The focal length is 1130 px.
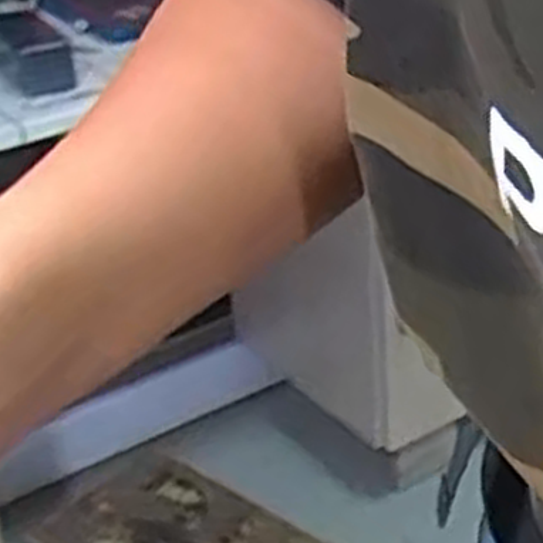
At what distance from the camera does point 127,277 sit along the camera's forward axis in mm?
294

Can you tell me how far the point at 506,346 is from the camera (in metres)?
0.27

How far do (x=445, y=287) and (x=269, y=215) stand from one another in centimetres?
6.7

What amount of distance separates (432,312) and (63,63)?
3.055 ft

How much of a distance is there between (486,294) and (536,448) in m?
0.04

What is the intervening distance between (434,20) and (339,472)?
1378 mm

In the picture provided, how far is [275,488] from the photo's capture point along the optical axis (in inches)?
59.82

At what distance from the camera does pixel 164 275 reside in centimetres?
30.4

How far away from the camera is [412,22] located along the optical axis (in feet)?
0.80

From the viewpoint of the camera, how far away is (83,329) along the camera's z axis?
11.26 inches

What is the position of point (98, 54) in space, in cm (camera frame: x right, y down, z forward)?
(-17.4, -22.1, 119.3)

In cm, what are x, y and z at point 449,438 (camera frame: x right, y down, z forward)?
(26.4, 24.8, 165.2)

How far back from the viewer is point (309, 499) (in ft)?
5.06

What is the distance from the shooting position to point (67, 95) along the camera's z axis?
1.11 metres

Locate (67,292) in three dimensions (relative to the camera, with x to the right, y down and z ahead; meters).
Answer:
(-0.048, 0.005, 0.278)

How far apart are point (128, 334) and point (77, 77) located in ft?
2.88

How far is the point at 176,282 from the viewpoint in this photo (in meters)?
0.31

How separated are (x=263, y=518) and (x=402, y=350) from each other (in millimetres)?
669
